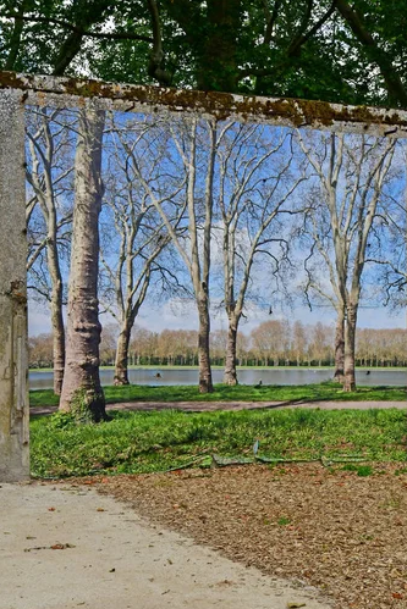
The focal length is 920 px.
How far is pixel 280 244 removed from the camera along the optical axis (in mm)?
9994

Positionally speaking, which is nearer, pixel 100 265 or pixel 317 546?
pixel 317 546

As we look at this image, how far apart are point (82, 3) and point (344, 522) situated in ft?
35.6

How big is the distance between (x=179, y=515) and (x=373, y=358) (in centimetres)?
384

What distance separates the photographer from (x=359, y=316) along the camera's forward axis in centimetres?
1029

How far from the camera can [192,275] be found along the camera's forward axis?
956 cm

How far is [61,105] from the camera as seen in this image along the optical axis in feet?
29.6

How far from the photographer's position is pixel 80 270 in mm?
9252

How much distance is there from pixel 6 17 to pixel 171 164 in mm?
6407

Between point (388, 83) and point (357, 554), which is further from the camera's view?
point (388, 83)

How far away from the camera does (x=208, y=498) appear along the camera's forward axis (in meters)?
7.93

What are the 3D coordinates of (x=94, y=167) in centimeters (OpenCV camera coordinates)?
(-108, -136, 917)

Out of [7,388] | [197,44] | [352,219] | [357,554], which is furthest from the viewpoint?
[197,44]

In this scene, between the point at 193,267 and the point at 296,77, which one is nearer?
the point at 193,267

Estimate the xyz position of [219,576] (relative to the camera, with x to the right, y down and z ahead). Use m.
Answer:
(0.09, 1.59, 5.40)

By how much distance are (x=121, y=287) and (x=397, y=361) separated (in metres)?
3.27

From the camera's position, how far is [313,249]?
1014 centimetres

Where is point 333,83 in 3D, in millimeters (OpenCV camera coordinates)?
(2070, -3535, 14711)

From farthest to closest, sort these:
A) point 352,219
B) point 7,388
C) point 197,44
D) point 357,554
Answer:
1. point 197,44
2. point 352,219
3. point 7,388
4. point 357,554

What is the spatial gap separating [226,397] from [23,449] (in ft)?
7.70

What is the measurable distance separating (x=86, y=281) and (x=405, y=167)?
3.76 metres

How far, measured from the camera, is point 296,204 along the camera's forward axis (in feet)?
33.0

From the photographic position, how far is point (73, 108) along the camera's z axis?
9104 millimetres
